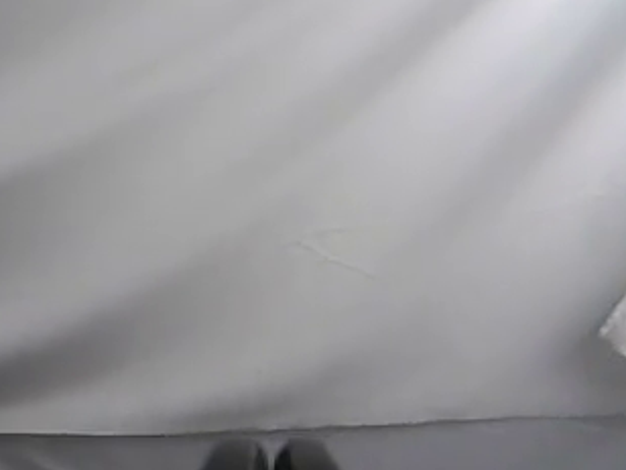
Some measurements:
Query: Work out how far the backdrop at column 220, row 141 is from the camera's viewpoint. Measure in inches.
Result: ~44.4 inches.
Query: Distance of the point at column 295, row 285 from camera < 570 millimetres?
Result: No.
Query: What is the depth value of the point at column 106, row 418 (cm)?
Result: ~127.0 centimetres.
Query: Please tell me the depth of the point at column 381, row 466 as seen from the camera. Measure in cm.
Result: ~117.6 centimetres.
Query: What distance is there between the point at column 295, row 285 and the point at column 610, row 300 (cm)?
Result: ~33.9 centimetres.
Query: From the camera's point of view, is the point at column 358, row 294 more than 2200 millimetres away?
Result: No.
